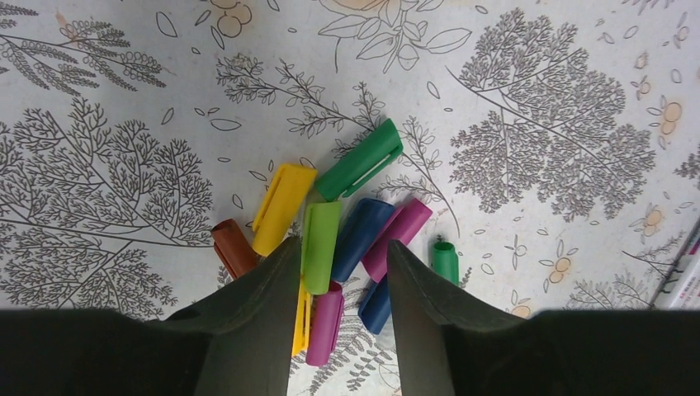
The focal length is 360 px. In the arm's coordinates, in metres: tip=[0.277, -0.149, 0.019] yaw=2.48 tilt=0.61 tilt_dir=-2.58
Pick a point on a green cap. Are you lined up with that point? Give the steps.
Green cap: pixel (377, 150)
Going straight down, the gripper lands at: (343, 240)
Error right in the picture ≈ 0.013 m
Error up in the picture ≈ 0.040 m
Picture right, in the arm's axes = (cos(yaw), sin(yaw)) = (cos(2.48), sin(2.48)) = (-0.789, 0.614)
Picture up, in the arm's axes = (-sin(yaw), cos(yaw)) = (-0.614, -0.789)
Move = error right × picture right + error up × picture up = 0.013 × (-0.789, 0.614) + 0.040 × (-0.614, -0.789) = (-0.035, -0.024) m
Target = tip + move = (0.277, -0.149) + (-0.035, -0.024) = (0.242, -0.173) m
Distance to move = √((-0.035)² + (-0.024)²) = 0.042 m
Lined up (within 0.02 m)? 0.042 ≥ 0.02, so no
